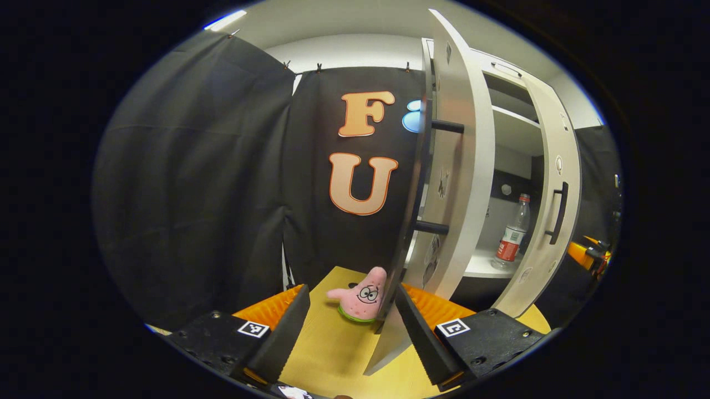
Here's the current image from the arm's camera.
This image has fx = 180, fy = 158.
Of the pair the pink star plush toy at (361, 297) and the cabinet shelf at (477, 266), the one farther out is the pink star plush toy.
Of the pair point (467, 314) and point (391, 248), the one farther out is point (391, 248).
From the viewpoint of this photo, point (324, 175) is 84.2 centimeters away.
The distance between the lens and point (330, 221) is 84.9 centimeters.
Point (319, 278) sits 89.2 centimeters from the camera.
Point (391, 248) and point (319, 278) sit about 45.3 centimeters from each other.
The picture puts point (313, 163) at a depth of 85.4 centimeters.
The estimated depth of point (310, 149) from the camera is 85.6 centimeters.
